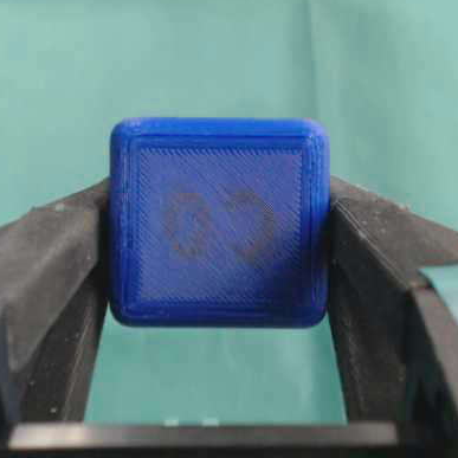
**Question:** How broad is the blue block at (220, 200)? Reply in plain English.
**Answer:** 1.6 in wide.

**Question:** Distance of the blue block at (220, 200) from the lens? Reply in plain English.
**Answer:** The camera is 5.7 in from the blue block at (220, 200).

